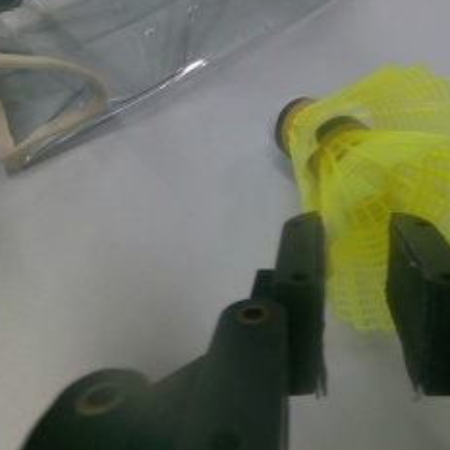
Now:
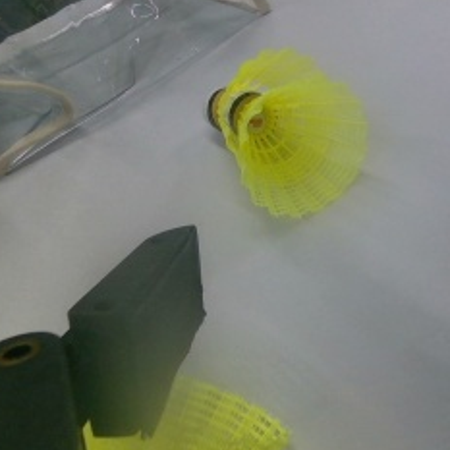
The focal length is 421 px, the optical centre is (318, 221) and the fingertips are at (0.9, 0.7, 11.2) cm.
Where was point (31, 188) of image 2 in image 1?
[47, 193]
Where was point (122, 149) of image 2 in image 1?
[162, 156]
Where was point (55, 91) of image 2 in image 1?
[84, 71]
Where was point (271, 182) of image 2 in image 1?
[359, 265]
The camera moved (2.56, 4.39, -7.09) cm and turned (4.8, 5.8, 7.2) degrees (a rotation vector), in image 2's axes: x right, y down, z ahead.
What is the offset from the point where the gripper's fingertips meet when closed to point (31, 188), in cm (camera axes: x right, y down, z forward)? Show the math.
In image 1: (47, 193)
Lens distortion: small
Without the rotation = (47, 193) rotated by (-4.8, -5.8, -7.2) degrees = (-17, 267)
Parallax in y = 267 − 188 = 79 px
Pixels from centre = 267 − 221 = 46 px
Depth = (focal length × move down − pixels from centre × move ahead) / parallax = (421 × 4.39 − 46 × (-7.09)) / 79 = (1848.19 − (-326.14)) / 79 = 2174.33 / 79 = 27.5 cm
Right of the camera ≈ -18.9 cm
Down from the camera ≈ -2.2 cm
From the fingertips = (right, down, depth) − fingertips = (-18.9, -2.2, 27.5) − (0.9, 0.7, 11.2) = (-19.8, -2.9, 16.3) cm
If I closed now, would that point be between the fingertips? no
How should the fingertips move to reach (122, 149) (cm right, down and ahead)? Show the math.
In image 1: (162, 156)
Lens distortion: small
Without the rotation = (162, 156) rotated by (-4.8, -5.8, -7.2) degrees = (108, 213)
Parallax in y = 213 − 149 = 64 px
Pixels from centre = 213 − 221 = -8 px
Depth = (focal length × move down − pixels from centre × move ahead) / parallax = (421 × 4.39 − (-8) × (-7.09)) / 64 = (1848.19 − 56.72) / 64 = 1791.47 / 64 = 28.0 cm
Right of the camera = (x − centre x) × depth / focal length = (122 − 318) × 28.0 / 421 = -13.0 cm
Down from the camera = (y − centre y) × depth / focal length = (149 − 221) × 28.0 / 421 = -4.8 cm
From the fingertips = (right, down, depth) − fingertips = (-13.0, -4.8, 28.0) − (0.9, 0.7, 11.2) = (-13.9, -5.5, 16.8) cm
If I closed now, would that point be between the fingertips? no
